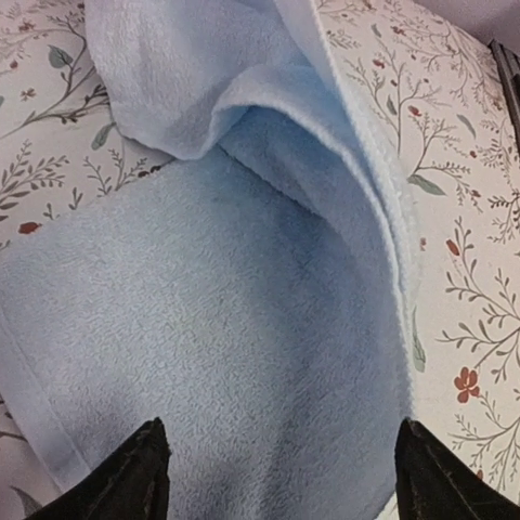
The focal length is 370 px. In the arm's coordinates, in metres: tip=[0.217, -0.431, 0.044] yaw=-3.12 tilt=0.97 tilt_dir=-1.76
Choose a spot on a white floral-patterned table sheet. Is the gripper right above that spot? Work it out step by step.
White floral-patterned table sheet: at (30, 145)
Spot straight below the gripper: (254, 439)
Error right in the picture: about -0.121 m
Error up in the picture: about 0.122 m
Picture right, in the arm's axes = (cos(yaw), sin(yaw)) = (cos(-3.12), sin(-3.12)) = (-1.000, -0.022)
Picture up, in the arm's axes = (-sin(yaw), cos(yaw)) = (0.022, -1.000)
Move = error right * picture right + error up * picture up = -0.121 * (-1.000, -0.022) + 0.122 * (0.022, -1.000) = (0.124, -0.119) m
Target = tip + move = (0.217, -0.431) + (0.124, -0.119) = (0.341, -0.550) m
Distance to move = sqrt(0.124^2 + (-0.119)^2) = 0.172 m
Lined up (within 0.02 m)? 0.172 >= 0.02, so no
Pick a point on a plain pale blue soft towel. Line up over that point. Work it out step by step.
Plain pale blue soft towel: at (223, 298)
Spot straight below the gripper: (254, 439)
Error right in the picture: about -0.014 m
Error up in the picture: about 0.054 m
Picture right, in the arm's axes = (cos(yaw), sin(yaw)) = (cos(-3.12), sin(-3.12)) = (-1.000, -0.022)
Picture up, in the arm's axes = (-sin(yaw), cos(yaw)) = (0.022, -1.000)
Move = error right * picture right + error up * picture up = -0.014 * (-1.000, -0.022) + 0.054 * (0.022, -1.000) = (0.015, -0.054) m
Target = tip + move = (0.217, -0.431) + (0.015, -0.054) = (0.232, -0.485) m
Distance to move = sqrt(0.015^2 + (-0.054)^2) = 0.056 m
Lined up already (within 0.02 m)? 0.056 >= 0.02, so no
